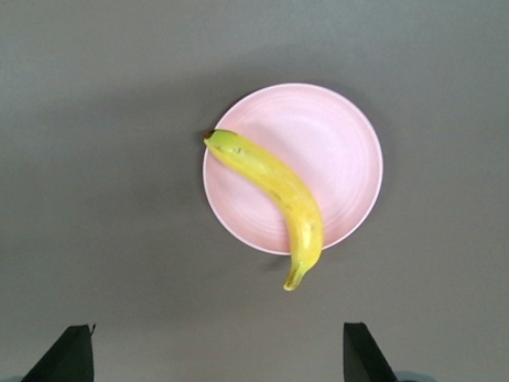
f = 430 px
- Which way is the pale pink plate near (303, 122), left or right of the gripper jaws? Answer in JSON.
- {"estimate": "right"}
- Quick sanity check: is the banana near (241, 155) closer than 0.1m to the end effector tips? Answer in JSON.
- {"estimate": false}
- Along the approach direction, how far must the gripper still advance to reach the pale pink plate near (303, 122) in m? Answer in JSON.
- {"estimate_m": 0.323}
